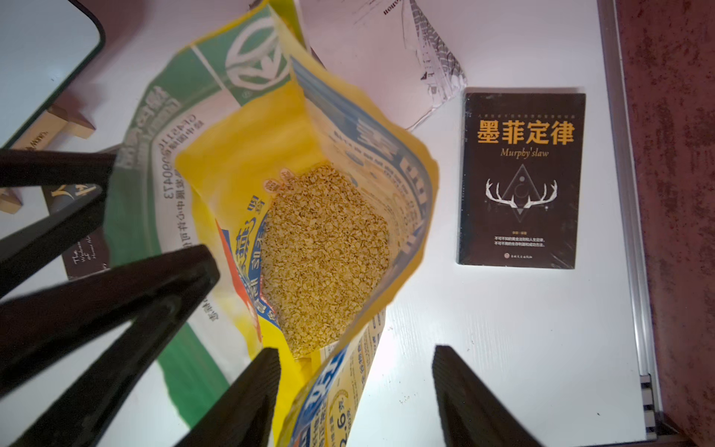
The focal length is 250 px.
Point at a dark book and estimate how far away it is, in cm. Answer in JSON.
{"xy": [522, 129], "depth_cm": 32.2}
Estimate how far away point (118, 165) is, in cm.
9.3
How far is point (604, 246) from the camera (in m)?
0.332
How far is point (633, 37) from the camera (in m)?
0.352
